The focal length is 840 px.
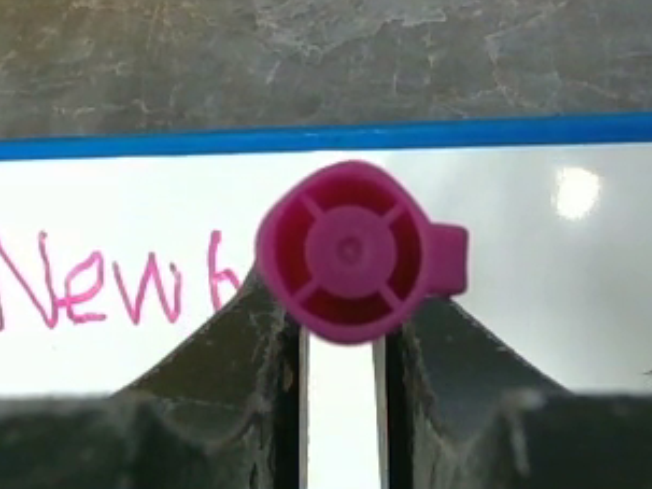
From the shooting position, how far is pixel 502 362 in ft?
0.296

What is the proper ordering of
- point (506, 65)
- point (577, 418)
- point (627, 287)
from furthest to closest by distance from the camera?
point (506, 65) > point (627, 287) > point (577, 418)

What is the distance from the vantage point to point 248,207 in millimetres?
223

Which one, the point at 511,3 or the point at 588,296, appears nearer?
the point at 588,296

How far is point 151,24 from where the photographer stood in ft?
1.408

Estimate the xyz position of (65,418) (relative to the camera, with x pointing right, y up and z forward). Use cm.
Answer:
(-1.1, -0.7, 3.6)

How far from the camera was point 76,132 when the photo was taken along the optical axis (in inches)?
17.21

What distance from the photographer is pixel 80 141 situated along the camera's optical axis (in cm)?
23.8

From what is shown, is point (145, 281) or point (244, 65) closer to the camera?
point (145, 281)

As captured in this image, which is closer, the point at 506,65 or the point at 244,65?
the point at 506,65

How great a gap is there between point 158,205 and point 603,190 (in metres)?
0.120

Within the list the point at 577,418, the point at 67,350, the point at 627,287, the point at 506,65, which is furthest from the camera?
the point at 506,65

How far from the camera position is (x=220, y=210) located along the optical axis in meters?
0.227

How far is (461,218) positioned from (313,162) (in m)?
0.040

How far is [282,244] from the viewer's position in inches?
3.28

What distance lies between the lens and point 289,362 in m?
0.094

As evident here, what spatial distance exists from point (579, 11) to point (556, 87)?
3.4cm

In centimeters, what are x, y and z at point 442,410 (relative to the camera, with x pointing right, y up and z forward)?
(1.0, -1.4, 7.6)

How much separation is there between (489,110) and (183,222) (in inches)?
6.27

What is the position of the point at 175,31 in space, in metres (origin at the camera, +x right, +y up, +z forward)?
(-0.077, 0.109, 0.422)

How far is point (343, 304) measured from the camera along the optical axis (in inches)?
3.34

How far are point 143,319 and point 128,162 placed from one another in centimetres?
5.0

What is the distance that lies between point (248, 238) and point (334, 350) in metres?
0.038
